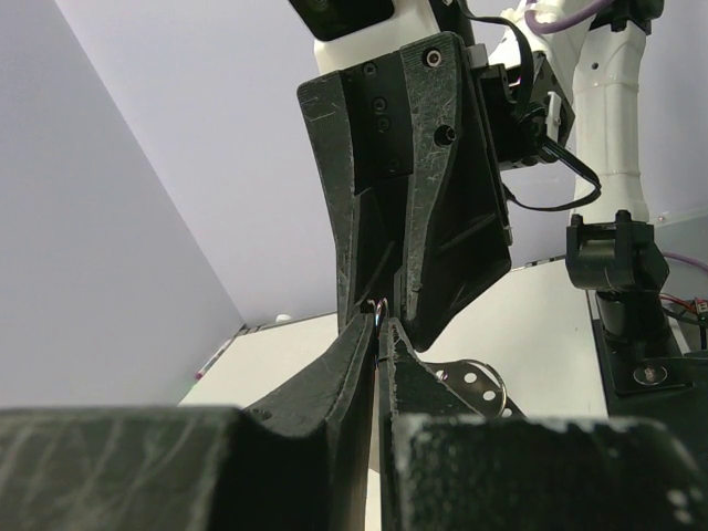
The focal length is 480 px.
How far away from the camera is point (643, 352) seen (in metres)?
0.477

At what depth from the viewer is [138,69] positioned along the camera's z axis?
0.919 meters

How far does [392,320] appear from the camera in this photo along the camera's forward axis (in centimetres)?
14.1

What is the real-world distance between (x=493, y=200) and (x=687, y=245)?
587 mm

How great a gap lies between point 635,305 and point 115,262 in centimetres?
82.4

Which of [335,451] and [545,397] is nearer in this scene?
[335,451]

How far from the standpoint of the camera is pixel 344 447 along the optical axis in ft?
0.250

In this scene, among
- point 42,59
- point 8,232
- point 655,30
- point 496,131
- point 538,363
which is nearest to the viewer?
point 496,131

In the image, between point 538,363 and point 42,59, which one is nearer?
point 538,363

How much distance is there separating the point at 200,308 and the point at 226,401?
28.2 centimetres

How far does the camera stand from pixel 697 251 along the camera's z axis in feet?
1.969

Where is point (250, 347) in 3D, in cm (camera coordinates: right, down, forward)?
(-20.3, 16.4, 96.9)

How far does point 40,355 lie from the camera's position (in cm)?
73.8

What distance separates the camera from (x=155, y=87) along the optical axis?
92.6 centimetres

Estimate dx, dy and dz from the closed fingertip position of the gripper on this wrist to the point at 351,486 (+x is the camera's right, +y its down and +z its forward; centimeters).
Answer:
(-0.8, 2.1, -6.3)

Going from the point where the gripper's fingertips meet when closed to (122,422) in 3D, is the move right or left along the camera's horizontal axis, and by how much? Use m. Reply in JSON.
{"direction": "left", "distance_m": 0.024}

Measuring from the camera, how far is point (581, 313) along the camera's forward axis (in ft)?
1.969

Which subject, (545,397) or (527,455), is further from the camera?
(545,397)

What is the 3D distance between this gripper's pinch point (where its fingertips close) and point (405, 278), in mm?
21

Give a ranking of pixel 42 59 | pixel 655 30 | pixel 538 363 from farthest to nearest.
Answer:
pixel 42 59
pixel 655 30
pixel 538 363

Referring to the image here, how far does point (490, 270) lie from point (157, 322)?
853 millimetres

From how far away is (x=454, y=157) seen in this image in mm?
176

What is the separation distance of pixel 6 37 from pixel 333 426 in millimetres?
990

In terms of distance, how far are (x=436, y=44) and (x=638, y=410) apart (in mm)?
406

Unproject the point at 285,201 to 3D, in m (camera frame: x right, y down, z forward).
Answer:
(-0.130, -0.123, 0.948)

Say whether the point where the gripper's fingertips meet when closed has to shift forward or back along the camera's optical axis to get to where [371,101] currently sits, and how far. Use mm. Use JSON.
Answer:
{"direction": "forward", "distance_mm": 58}

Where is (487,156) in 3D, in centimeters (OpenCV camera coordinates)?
(5.5, -4.5, 19.3)
